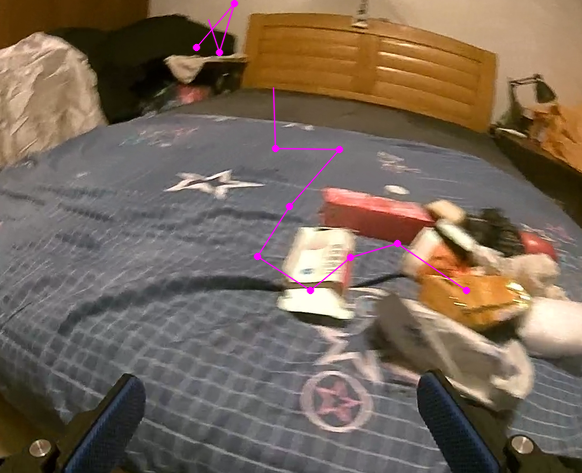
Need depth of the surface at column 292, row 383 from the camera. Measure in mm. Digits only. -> 194
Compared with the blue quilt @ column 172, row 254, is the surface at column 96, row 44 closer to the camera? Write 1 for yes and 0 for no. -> 0
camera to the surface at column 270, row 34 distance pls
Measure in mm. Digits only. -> 1778
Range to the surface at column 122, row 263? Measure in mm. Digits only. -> 293
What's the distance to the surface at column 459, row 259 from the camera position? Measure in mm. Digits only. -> 301
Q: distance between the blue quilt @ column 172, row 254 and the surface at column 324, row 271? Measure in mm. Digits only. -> 152
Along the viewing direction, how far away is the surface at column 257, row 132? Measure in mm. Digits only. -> 868
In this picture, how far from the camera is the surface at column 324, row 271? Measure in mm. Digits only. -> 285
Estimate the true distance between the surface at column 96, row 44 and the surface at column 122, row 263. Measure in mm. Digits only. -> 1757
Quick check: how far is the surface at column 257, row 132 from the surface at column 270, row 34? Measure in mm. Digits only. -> 1346
